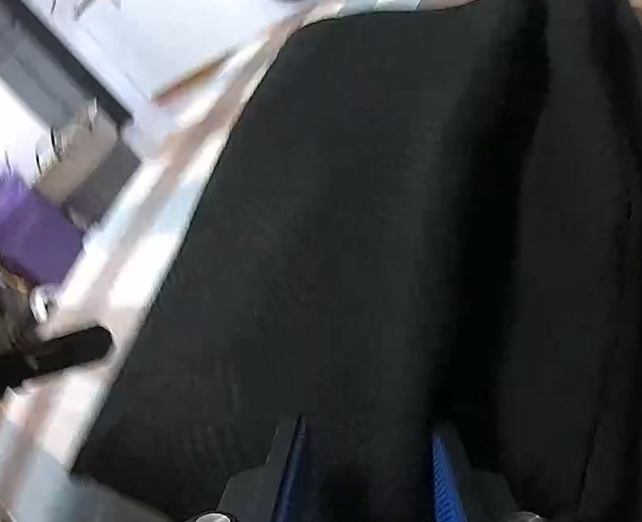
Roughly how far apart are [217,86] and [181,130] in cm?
8.3

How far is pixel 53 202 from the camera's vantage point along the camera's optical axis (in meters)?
1.590

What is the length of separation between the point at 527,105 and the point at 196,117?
43.1cm

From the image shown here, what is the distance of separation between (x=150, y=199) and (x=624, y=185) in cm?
39.7

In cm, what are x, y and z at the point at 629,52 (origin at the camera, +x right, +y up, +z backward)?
(14.0, 10.2, -18.0)

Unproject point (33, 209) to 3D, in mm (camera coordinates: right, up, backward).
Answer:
(-1020, 205, -1512)

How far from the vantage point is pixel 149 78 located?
2883 millimetres

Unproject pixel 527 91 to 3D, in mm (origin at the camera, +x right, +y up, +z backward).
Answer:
(77, 67, -168)

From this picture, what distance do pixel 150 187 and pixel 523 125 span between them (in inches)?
14.96

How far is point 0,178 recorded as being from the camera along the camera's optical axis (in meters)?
1.470

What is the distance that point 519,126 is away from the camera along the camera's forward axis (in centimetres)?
16.2

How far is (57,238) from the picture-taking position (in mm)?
1586

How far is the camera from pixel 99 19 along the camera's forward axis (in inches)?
100.45

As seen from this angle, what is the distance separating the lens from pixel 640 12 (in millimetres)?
239

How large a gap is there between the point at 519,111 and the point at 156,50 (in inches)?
116.80

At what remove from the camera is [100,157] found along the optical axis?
1.513 metres

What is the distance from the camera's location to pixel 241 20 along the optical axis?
225.3cm
